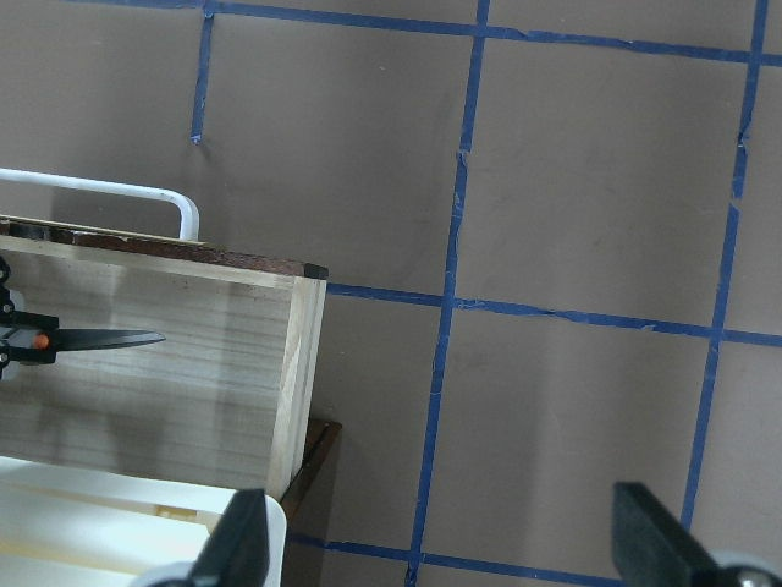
What forward distance along the gripper's axis separates the fingertips from the white bar handle located at (188, 226)? Answer in inches. approx. 8.4 inches
Please say if the white bar handle located at (188, 226) is on the left or right of the tool. left
need the TCP aimed at the white bar handle located at (188, 226), camera frame up or down? up
